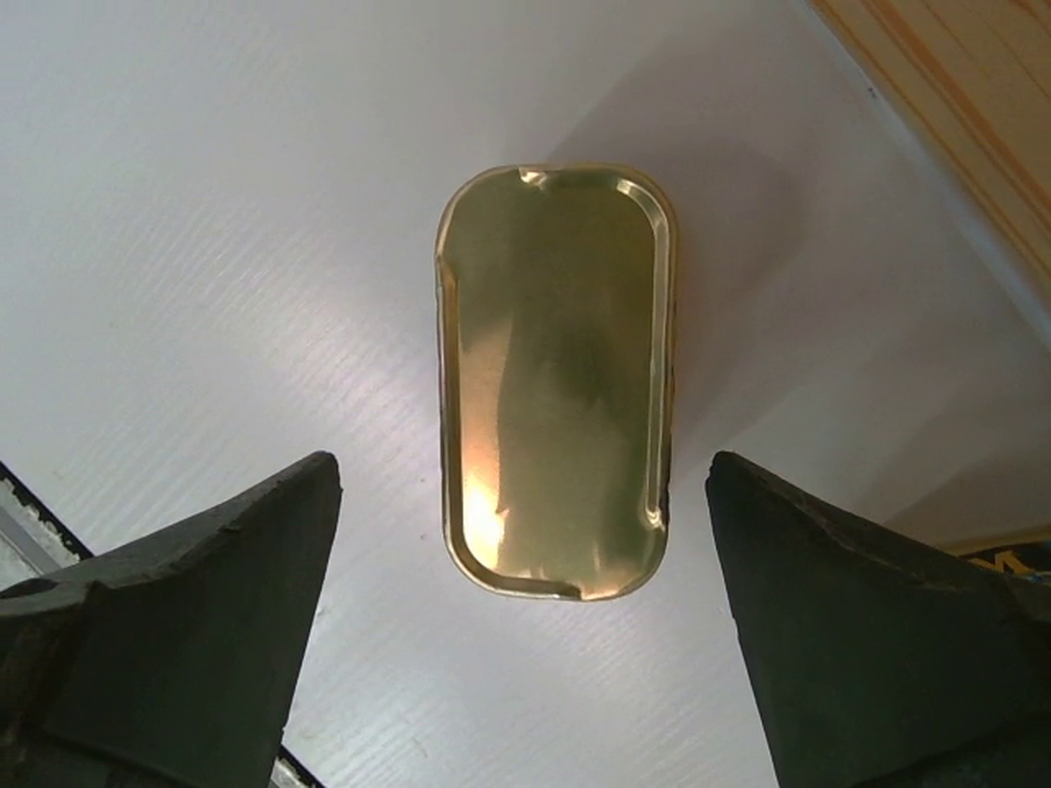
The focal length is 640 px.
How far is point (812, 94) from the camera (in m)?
0.161
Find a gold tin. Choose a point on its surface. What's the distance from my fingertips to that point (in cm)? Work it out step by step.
Where the fingertips would meet: at (522, 466), depth ≈ 14.9 cm
Gold tin: at (555, 255), depth ≈ 13.1 cm
Forward = object depth - fingertip depth = 13.1 - 14.9 = -1.8 cm
Right of the fingertips ≈ 0.7 cm
Down from the fingertips ≈ -4.5 cm
Total distance = sqrt(forward^2 + right^2 + down^2) = sqrt((-1.8)^2 + 0.7^2 + (-4.5)^2) = 4.9 cm
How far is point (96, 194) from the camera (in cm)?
20.1
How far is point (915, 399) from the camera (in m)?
0.171
